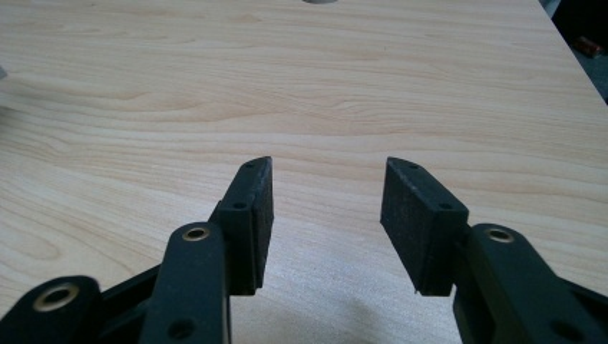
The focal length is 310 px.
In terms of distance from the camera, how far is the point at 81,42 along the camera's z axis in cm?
31.4

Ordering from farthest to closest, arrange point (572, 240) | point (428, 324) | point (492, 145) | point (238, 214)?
point (492, 145) > point (572, 240) > point (428, 324) > point (238, 214)

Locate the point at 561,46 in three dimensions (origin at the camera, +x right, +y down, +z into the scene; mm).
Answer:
(242, -117, 290)

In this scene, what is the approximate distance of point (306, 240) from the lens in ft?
0.503

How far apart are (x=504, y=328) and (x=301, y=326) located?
0.292 ft

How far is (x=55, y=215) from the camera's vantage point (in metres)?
0.165

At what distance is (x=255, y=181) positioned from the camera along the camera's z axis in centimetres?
8.8

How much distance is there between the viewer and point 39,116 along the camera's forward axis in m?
0.226

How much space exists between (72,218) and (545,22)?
0.454 m

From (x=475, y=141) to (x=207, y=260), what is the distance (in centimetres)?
19.5

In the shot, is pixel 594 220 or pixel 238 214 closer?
pixel 238 214

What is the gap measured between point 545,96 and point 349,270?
0.214 meters

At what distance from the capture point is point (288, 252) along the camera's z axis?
0.149 m

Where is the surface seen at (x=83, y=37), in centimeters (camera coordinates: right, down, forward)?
(-22.8, -13.9, 32.1)

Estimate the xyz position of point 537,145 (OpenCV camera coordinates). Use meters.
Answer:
(0.150, -0.017, 0.198)

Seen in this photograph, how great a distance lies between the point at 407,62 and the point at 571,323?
259 mm

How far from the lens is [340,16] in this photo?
1.131 feet

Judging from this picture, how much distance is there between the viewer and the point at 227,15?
35.5 cm

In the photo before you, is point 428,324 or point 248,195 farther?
point 428,324

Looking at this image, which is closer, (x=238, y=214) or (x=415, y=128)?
(x=238, y=214)

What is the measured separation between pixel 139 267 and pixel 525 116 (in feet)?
0.846

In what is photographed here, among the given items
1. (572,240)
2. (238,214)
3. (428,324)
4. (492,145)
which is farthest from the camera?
(492,145)

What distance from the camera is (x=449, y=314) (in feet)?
0.421
